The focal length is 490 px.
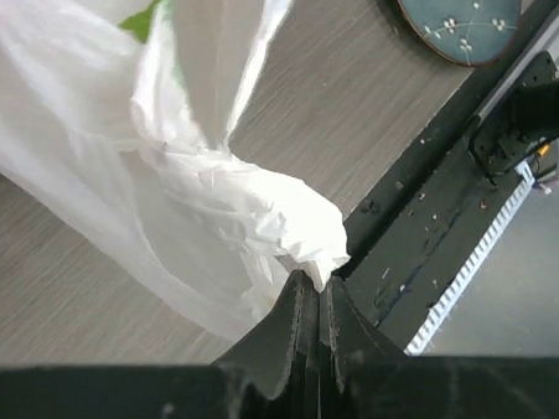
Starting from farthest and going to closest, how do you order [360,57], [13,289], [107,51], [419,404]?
[360,57] → [13,289] → [107,51] → [419,404]

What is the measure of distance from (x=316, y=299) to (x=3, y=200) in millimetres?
287

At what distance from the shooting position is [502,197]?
562 mm

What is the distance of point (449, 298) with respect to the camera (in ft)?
1.704

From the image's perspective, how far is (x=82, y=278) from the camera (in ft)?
1.165

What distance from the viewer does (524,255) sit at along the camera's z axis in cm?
58.2

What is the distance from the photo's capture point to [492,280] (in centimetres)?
55.3

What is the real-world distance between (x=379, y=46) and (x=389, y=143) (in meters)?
0.097

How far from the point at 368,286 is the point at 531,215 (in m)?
0.269

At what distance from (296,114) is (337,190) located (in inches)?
3.14

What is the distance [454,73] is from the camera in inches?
20.93

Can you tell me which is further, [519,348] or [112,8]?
[519,348]

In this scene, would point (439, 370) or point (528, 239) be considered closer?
point (439, 370)

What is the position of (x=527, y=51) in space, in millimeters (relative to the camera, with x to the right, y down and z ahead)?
(317, -203, 596)

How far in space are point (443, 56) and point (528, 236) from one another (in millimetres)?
259

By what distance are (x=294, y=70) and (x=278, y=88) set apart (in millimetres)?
25

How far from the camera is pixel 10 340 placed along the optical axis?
1.098 ft

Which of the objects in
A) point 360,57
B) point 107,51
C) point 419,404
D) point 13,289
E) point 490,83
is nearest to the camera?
point 419,404

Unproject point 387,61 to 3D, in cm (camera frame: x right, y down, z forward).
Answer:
(10.9, -15.0, 48.6)

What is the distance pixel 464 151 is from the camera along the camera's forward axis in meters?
0.534

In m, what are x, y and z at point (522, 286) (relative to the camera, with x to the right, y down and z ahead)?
(0.304, 0.097, 0.579)

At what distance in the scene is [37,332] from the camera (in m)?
0.342

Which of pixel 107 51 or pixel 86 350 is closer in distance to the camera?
pixel 107 51
